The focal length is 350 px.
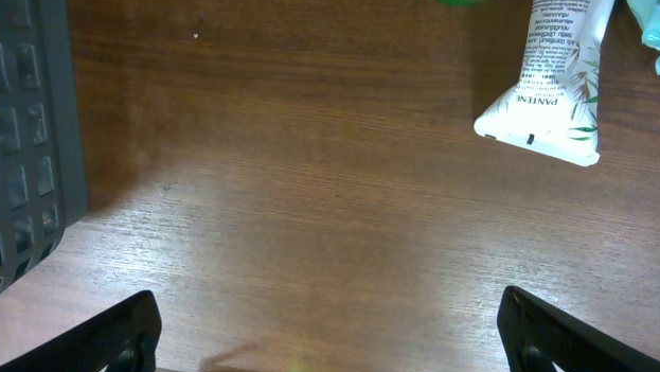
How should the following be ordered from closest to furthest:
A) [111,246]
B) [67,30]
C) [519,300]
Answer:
[519,300]
[67,30]
[111,246]

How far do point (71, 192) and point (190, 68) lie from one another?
0.462ft

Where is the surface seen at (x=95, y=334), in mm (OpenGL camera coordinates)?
(-51, -32, -74)

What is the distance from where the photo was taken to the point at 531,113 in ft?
0.67

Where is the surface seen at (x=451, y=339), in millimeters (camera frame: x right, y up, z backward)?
(112, -141, -313)

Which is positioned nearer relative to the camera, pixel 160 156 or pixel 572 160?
pixel 572 160

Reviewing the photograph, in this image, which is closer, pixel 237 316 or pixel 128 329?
pixel 128 329

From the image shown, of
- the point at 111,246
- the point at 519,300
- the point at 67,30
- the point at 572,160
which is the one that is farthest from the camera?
the point at 111,246

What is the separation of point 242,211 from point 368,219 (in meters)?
0.11

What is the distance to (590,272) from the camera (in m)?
0.28

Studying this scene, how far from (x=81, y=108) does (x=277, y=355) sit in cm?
28.1

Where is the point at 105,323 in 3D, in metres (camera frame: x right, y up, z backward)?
(-0.051, -0.031, -0.077)

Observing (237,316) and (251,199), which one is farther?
(237,316)

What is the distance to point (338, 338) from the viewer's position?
12.80 inches

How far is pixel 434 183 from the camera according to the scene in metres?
0.27

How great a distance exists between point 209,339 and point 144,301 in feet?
0.94

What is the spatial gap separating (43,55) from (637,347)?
1.708 feet

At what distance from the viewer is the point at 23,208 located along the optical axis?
0.730 feet

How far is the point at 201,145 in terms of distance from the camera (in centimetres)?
27.7

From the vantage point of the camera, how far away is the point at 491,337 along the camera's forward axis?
1.012 feet

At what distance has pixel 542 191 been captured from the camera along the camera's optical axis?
262 mm

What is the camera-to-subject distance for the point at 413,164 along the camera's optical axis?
0.871ft

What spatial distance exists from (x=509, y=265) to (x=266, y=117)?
23.2 centimetres
